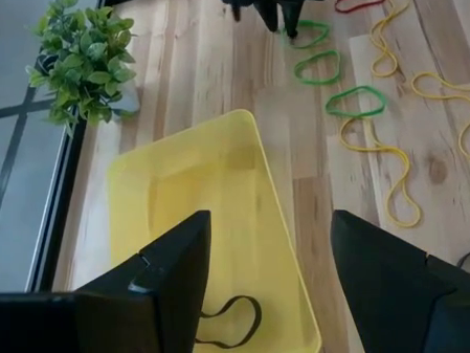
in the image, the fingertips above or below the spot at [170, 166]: Below
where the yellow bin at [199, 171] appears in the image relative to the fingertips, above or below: Above
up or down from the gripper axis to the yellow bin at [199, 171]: Down
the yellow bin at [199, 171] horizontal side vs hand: Left
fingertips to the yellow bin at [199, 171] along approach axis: 31.5 centimeters
